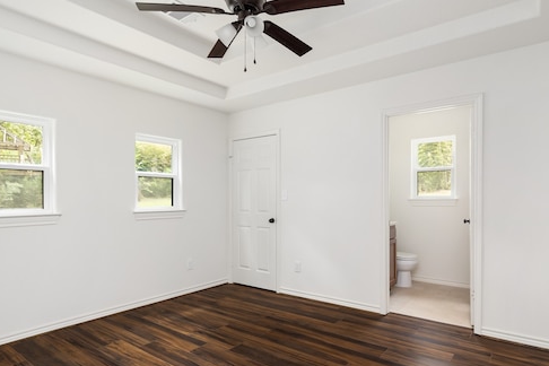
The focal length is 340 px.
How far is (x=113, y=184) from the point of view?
12.8 feet

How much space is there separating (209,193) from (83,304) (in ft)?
6.53

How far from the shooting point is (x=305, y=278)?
4.24m

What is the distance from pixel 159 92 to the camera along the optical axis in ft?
13.8

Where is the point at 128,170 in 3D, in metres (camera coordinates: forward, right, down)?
(4.03, -1.64, -0.14)

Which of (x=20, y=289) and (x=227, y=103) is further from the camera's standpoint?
(x=227, y=103)

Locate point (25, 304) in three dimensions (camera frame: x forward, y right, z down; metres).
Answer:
(3.23, -2.24, 1.10)

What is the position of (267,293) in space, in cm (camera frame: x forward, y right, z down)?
(451, -9, 146)

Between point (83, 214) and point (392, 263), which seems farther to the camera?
point (392, 263)

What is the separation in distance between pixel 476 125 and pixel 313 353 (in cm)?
244

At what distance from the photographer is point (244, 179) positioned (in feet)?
16.4

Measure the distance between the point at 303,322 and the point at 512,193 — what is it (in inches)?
89.3

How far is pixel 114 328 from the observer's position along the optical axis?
3.41 metres

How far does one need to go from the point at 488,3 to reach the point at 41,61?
3.84 metres

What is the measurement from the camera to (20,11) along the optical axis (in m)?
2.78

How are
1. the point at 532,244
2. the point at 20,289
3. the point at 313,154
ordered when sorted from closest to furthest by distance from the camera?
the point at 532,244
the point at 20,289
the point at 313,154

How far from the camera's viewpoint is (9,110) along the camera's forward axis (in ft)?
10.6

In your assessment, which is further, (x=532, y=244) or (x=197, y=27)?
(x=197, y=27)

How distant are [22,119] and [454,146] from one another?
16.5ft

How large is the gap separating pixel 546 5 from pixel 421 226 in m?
3.31

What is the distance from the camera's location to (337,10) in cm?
282

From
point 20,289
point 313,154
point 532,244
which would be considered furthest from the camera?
point 313,154

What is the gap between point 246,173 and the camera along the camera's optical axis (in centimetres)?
497
